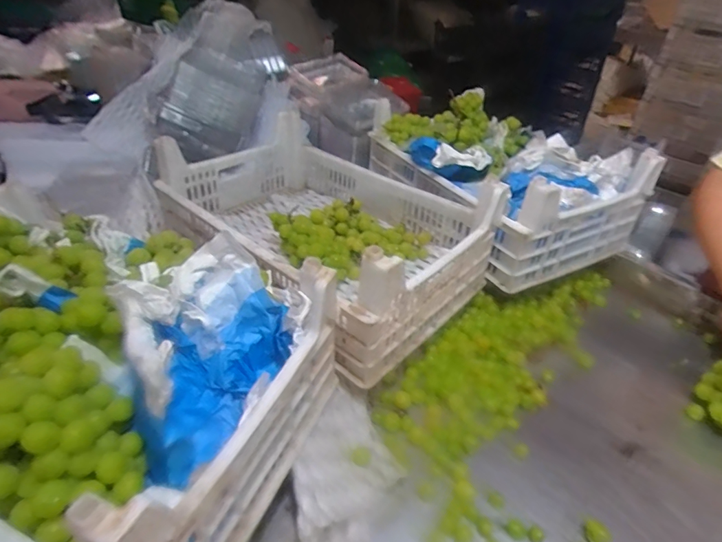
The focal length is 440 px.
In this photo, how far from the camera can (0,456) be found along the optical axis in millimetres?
389

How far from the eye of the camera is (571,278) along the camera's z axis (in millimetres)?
1028

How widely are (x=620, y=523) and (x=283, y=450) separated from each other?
0.464m

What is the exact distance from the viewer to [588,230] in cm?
89.9

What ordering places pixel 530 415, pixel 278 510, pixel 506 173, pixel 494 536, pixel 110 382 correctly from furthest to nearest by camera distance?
pixel 506 173
pixel 530 415
pixel 278 510
pixel 494 536
pixel 110 382

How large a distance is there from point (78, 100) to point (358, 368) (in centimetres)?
146.0

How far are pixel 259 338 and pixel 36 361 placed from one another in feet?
0.816

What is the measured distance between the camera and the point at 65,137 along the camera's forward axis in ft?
4.351

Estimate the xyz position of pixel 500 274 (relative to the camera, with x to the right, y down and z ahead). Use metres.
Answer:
(0.280, 0.006, 0.885)

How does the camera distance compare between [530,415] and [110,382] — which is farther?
[530,415]

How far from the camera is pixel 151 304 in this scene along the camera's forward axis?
458 millimetres

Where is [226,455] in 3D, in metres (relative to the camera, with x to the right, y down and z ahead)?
(-0.126, 0.174, 0.414)

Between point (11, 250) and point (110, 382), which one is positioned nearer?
point (110, 382)

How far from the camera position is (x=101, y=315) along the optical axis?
0.518m

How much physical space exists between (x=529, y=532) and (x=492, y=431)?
146 millimetres

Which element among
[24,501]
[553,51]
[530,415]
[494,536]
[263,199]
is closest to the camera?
[24,501]

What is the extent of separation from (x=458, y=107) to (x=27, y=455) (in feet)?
3.622

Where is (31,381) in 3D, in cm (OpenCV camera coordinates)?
(-30.5, 10.2, 40.7)

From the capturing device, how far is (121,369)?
0.494 meters

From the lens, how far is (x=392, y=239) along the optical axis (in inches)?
35.05

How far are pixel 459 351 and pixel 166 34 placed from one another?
1351 mm

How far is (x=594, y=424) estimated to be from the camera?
716 mm
